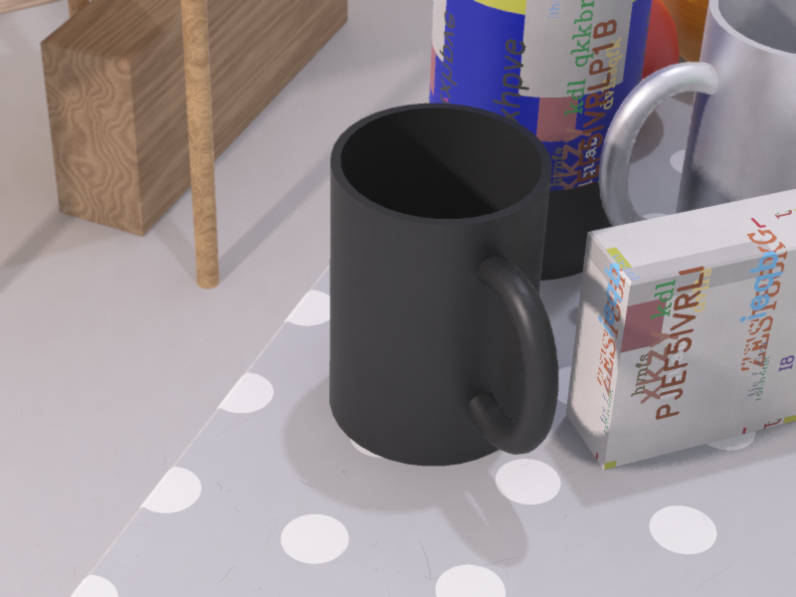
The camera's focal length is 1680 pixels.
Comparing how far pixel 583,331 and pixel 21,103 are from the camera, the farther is pixel 21,103.
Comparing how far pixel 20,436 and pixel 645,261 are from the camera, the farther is pixel 20,436.
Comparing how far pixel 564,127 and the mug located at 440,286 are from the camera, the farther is pixel 564,127.
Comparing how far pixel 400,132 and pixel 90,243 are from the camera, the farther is pixel 90,243.
